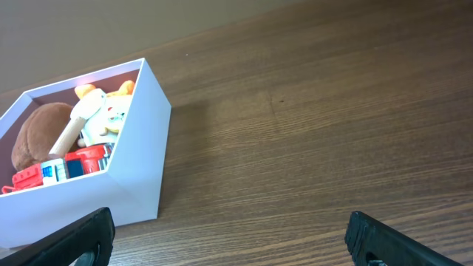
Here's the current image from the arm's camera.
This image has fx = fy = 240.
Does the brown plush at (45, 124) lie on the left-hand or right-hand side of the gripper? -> left
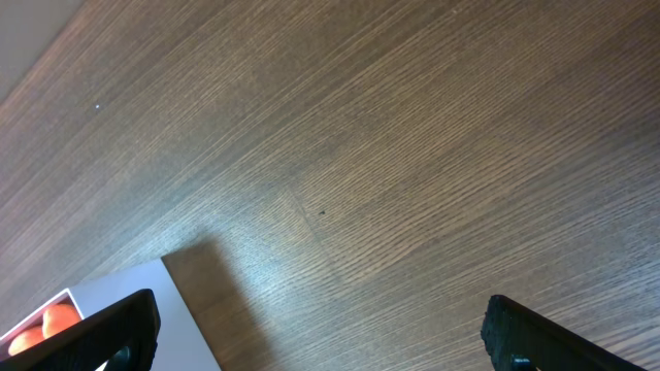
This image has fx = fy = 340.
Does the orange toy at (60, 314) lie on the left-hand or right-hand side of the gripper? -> left
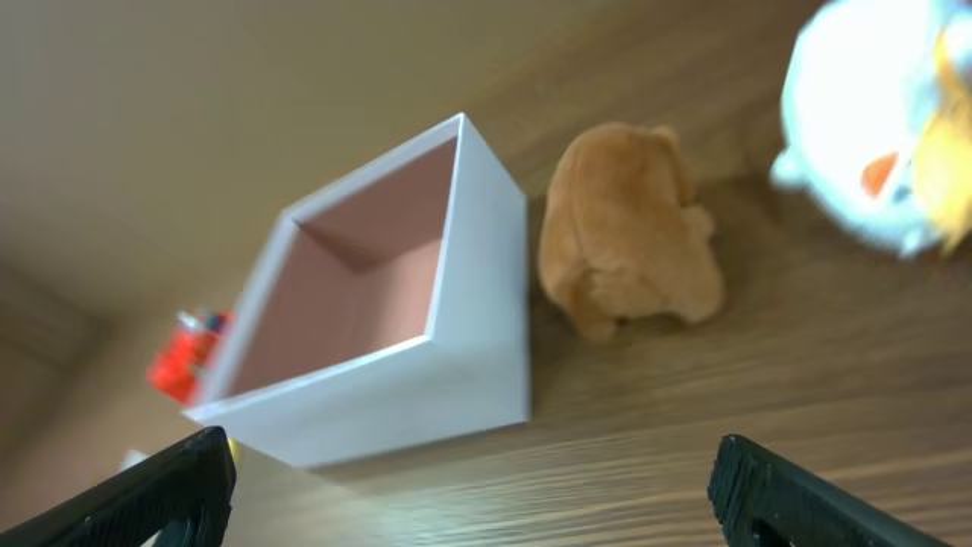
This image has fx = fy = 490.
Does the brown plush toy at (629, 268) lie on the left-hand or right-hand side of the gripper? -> right
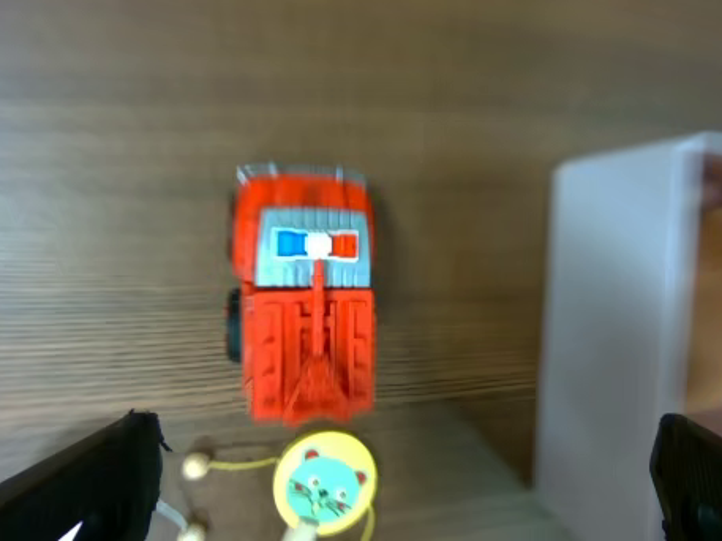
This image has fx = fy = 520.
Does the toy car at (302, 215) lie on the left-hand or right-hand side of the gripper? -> left
